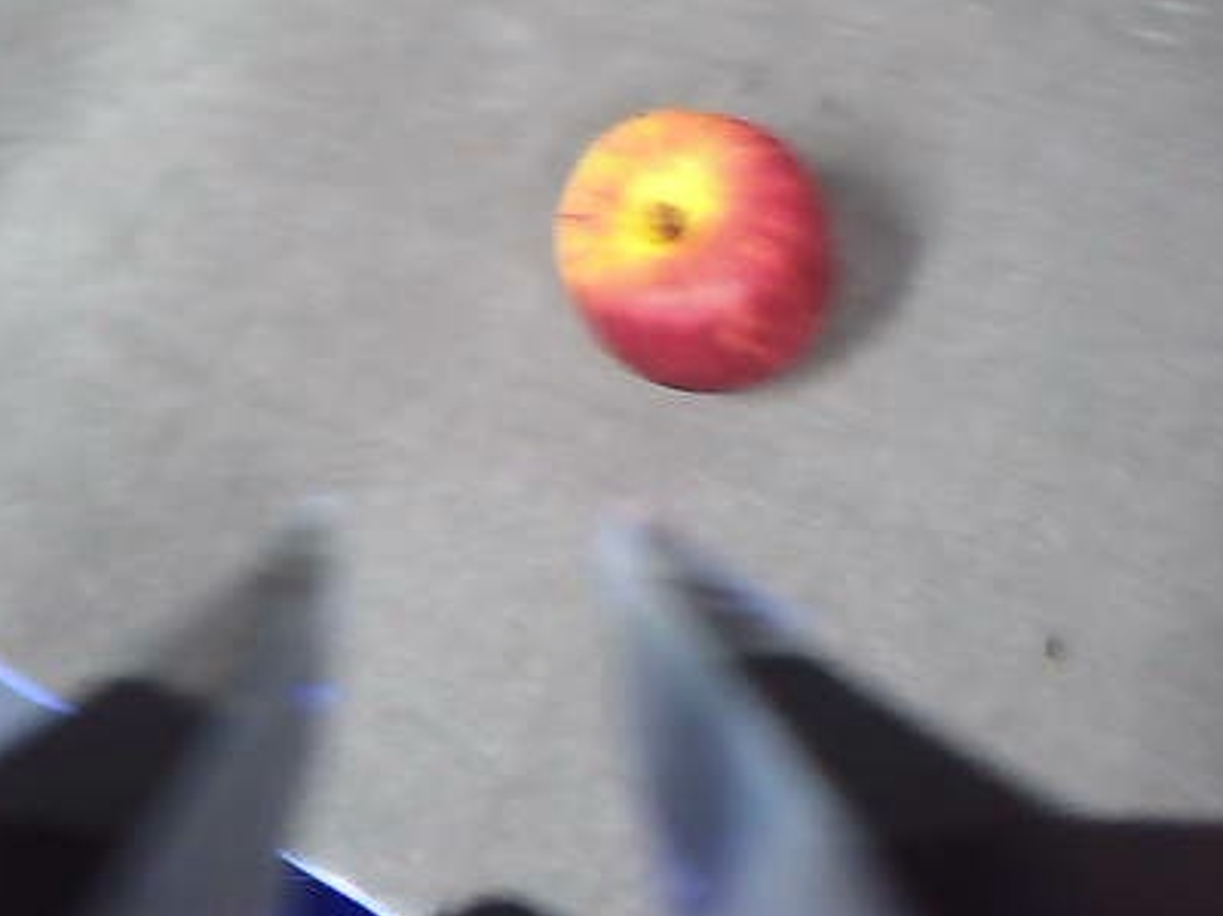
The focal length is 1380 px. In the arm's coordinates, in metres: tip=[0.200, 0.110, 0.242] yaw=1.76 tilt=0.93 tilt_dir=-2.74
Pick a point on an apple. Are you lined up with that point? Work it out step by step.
Apple: pixel (694, 261)
Where the gripper would land if lowered vertically: (740, 875)
Error right in the picture ≈ 0.009 m, after correcting for the viewing angle (in raw pixels, the point is left of the landing spot)
Error up in the picture ≈ 0.129 m
Picture right, in the arm's axes = (cos(yaw), sin(yaw)) = (cos(1.76), sin(1.76)) = (-0.188, 0.982)
Picture up, in the arm's axes = (-sin(yaw), cos(yaw)) = (-0.982, -0.188)
Move = error right × picture right + error up × picture up = 0.009 × (-0.188, 0.982) + 0.129 × (-0.982, -0.188) = (-0.128, -0.015) m
Target = tip + move = (0.200, 0.110) + (-0.128, -0.015) = (0.072, 0.095) m
Length of the move = √((-0.128)² + (-0.015)²) = 0.129 m
Lined up (within 0.02 m)? 0.129 ≥ 0.02, so no
